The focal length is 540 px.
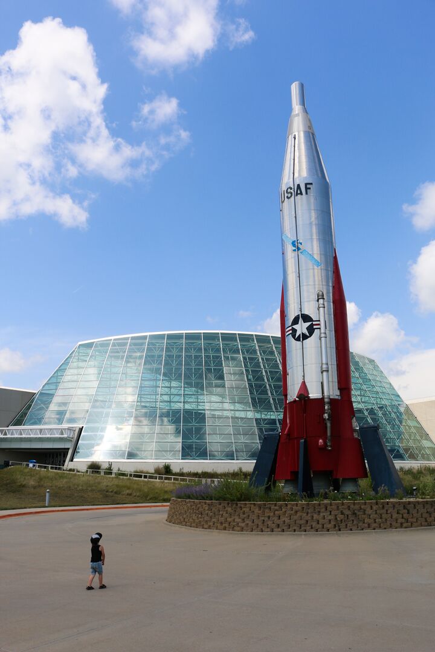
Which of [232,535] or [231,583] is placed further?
[232,535]

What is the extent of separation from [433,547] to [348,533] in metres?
3.54

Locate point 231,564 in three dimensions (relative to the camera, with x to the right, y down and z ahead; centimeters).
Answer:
(30, 532, 1202)

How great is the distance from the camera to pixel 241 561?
1238 cm

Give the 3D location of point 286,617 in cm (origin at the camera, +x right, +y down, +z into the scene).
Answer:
(94, 399, 738)

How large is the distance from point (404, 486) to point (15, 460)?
142 ft

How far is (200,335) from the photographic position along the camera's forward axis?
59.4 meters

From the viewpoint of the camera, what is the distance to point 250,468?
44.4 m

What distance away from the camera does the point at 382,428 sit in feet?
174

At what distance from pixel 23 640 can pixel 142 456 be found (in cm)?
3933

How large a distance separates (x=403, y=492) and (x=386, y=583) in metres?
11.2

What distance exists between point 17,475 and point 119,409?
35.6 feet

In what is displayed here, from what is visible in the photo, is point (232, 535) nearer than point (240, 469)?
Yes

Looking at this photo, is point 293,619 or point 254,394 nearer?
point 293,619

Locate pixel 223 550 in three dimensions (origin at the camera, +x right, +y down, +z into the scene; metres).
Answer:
(0.17, 5.95, 14.31)

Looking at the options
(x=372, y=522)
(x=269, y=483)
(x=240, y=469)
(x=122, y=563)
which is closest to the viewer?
(x=122, y=563)

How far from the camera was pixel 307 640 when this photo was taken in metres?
6.41

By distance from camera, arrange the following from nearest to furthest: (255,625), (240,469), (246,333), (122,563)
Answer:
(255,625) < (122,563) < (240,469) < (246,333)

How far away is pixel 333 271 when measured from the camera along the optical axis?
933 inches

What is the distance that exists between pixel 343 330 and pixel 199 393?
29.8 metres

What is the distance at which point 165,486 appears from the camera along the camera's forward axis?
39531mm

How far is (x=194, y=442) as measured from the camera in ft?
152

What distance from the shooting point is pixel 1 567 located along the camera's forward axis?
12039 millimetres
